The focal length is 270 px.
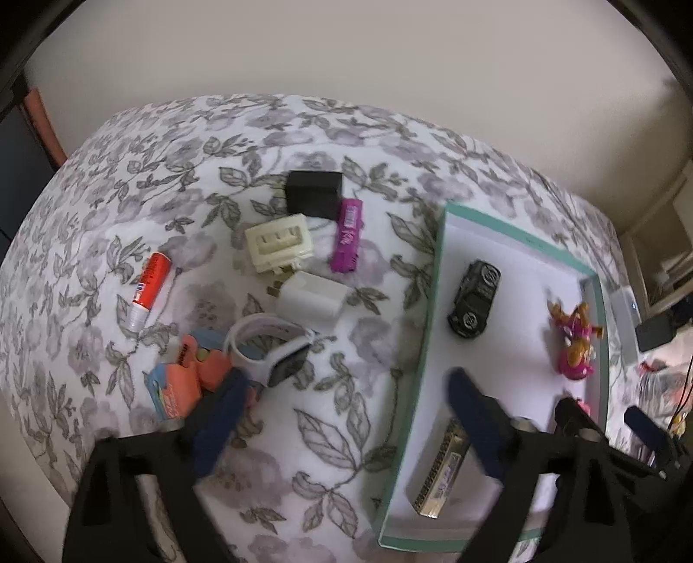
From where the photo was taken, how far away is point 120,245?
0.223 meters

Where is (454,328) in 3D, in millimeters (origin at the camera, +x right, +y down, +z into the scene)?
(88, 25, 203)

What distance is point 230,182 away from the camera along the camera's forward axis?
265 millimetres

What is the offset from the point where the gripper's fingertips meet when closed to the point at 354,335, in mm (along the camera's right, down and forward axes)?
(7, -5, 76)

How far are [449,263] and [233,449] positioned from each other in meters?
0.243

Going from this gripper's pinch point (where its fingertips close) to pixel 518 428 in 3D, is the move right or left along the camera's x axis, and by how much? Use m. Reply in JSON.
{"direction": "right", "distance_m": 0.058}

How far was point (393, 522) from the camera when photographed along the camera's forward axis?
0.146m

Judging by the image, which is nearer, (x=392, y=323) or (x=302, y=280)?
(x=302, y=280)

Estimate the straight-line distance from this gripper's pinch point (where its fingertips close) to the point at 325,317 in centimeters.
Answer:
5.1

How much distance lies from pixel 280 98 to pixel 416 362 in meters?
0.452

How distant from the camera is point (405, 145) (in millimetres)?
309

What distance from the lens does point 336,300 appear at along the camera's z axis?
17.6 centimetres

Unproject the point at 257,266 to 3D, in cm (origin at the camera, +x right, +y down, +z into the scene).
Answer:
(-7.0, -2.5, 20.3)

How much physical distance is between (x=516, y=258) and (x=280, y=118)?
1.218ft

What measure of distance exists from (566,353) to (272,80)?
0.584 metres

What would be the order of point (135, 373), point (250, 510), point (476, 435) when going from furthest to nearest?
point (135, 373) > point (250, 510) > point (476, 435)

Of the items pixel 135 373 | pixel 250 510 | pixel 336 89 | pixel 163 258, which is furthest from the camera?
pixel 336 89

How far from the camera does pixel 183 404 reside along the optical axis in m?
0.141

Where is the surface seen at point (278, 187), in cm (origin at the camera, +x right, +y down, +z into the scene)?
(-7.2, -11.9, 26.4)

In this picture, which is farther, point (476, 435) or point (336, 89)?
point (336, 89)

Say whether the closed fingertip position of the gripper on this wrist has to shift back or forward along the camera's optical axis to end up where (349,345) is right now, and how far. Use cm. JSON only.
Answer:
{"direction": "forward", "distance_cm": 7.2}

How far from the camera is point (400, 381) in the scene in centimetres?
19.4

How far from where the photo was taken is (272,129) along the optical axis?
1.023 feet

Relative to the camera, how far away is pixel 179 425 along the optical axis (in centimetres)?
6.8

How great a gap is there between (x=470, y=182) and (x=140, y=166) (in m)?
0.481

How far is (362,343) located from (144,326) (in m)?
0.198

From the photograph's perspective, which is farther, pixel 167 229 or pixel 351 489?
pixel 167 229
